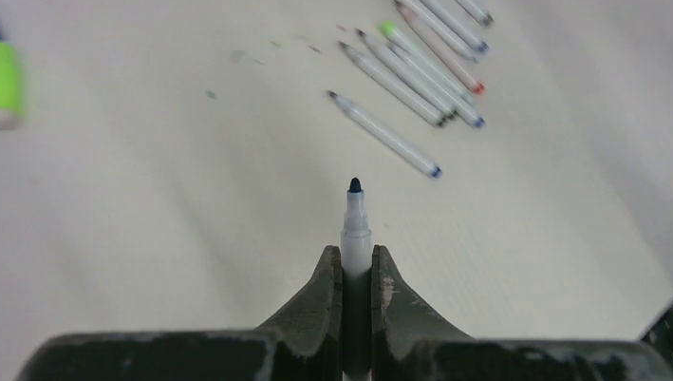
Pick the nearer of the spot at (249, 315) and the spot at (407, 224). The spot at (249, 315).
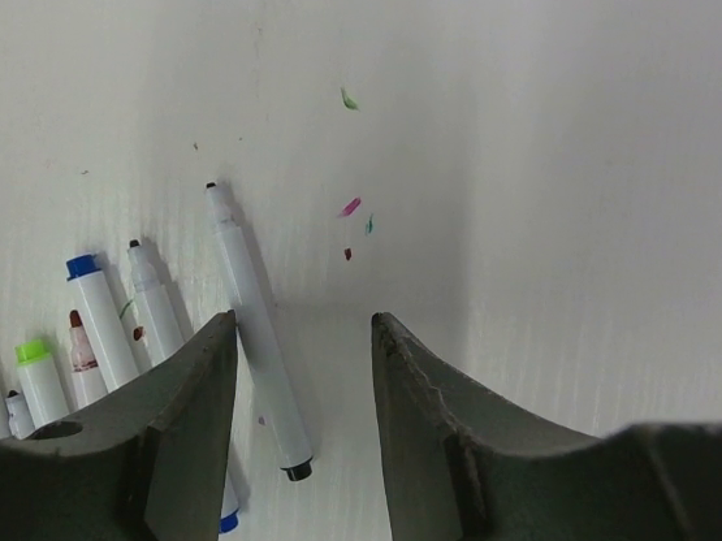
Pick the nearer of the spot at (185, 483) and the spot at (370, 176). The spot at (185, 483).
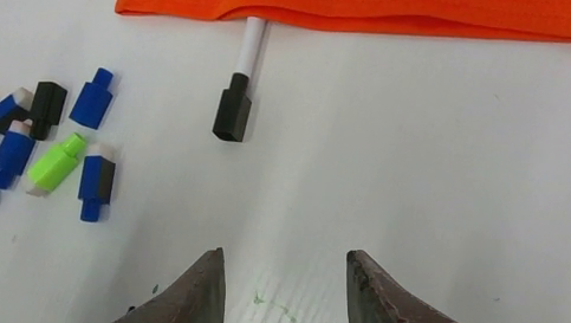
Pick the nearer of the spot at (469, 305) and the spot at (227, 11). The spot at (469, 305).
